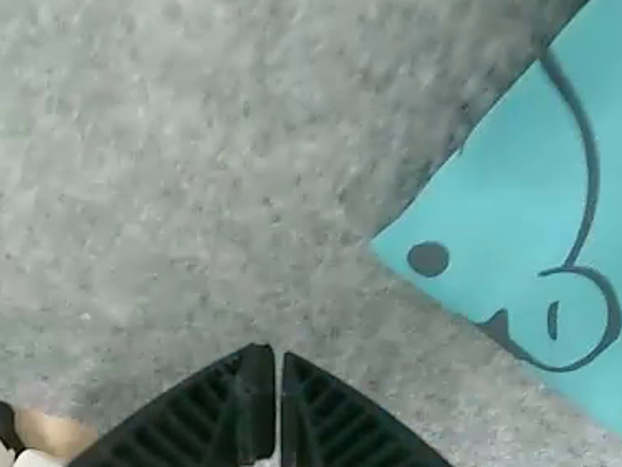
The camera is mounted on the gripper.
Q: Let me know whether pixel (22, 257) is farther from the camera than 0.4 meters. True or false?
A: false
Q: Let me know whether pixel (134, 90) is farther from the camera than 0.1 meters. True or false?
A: true
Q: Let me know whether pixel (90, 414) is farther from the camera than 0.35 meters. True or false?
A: false
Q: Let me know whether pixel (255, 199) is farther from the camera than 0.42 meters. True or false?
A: false
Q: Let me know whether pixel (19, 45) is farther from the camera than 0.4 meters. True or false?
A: false
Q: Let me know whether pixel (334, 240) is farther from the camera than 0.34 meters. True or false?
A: false
